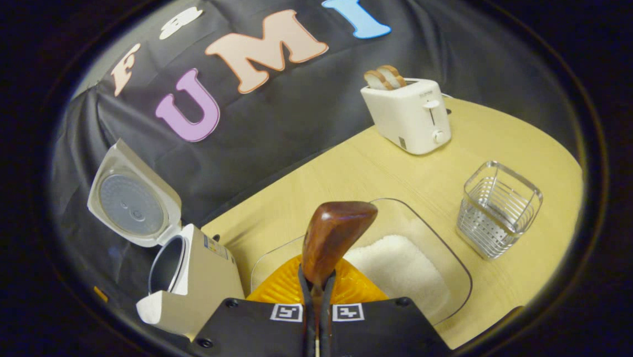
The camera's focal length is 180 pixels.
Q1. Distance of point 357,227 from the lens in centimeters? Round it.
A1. 8

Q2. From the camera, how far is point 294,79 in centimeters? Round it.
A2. 51

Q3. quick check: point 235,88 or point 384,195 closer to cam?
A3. point 384,195

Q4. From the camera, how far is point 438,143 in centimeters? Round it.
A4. 31

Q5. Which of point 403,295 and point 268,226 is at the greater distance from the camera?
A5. point 268,226

